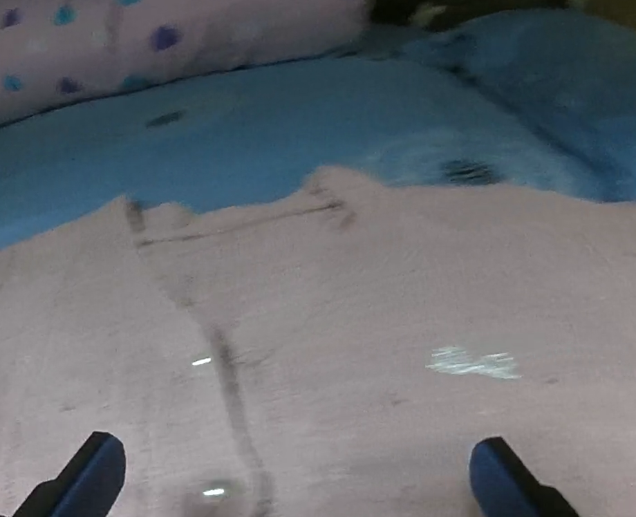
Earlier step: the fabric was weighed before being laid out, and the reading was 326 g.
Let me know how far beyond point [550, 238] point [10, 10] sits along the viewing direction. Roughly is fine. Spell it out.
Twenty-five centimetres

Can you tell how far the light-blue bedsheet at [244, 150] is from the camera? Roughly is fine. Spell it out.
Thirty-seven centimetres

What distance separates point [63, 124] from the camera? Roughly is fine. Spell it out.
Fifty-five centimetres

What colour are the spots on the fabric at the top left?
The spots are purple and blue.

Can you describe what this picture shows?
A pale pinkish fabric item lies spread over a blue sheet, with a spotted fabric item and a blue pillow-like shape behind it and two dark gripper tips at the bottom.

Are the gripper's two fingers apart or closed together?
The two fingers are apart.

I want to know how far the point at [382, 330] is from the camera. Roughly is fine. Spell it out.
Twenty centimetres

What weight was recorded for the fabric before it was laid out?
326 g

